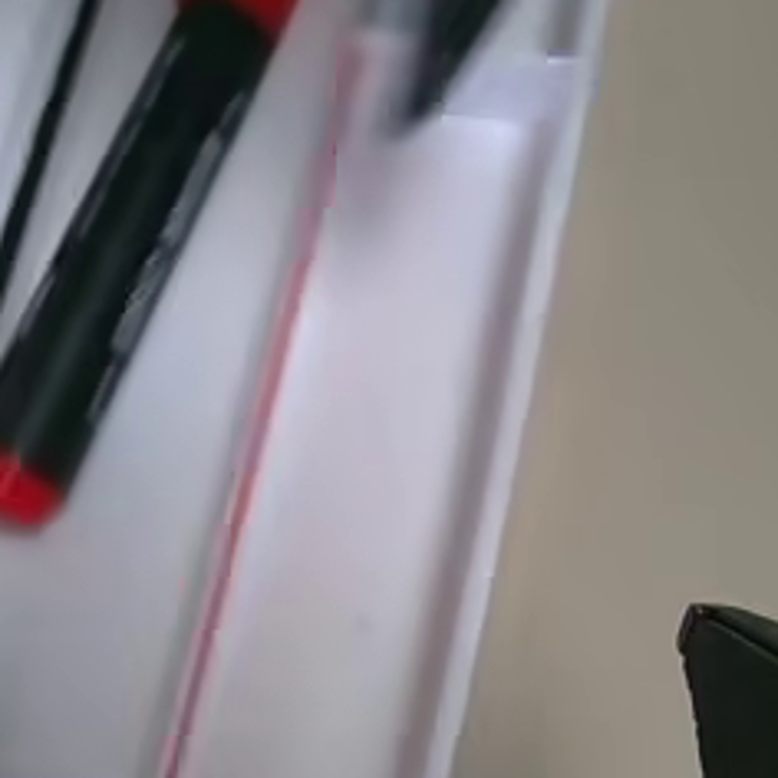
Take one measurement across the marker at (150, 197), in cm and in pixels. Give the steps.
True span ≈ 1.6 cm
Edge pixels: (100, 174), (196, 219)
Apparent span = sqrt((196 - 100)^2 + (219 - 174)^2) = 106 px
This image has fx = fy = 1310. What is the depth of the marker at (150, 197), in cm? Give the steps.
Distance from the camera = focal length * true span / apparent span = 1310 * 1.6 / 106 = 19.8 cm
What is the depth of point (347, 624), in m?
0.189
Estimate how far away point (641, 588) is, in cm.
19.1
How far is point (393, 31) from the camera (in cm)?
21.9
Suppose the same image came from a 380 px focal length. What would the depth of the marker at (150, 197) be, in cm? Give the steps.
Distance from the camera = focal length * true span / apparent span = 380 * 1.6 / 106 = 5.7 cm
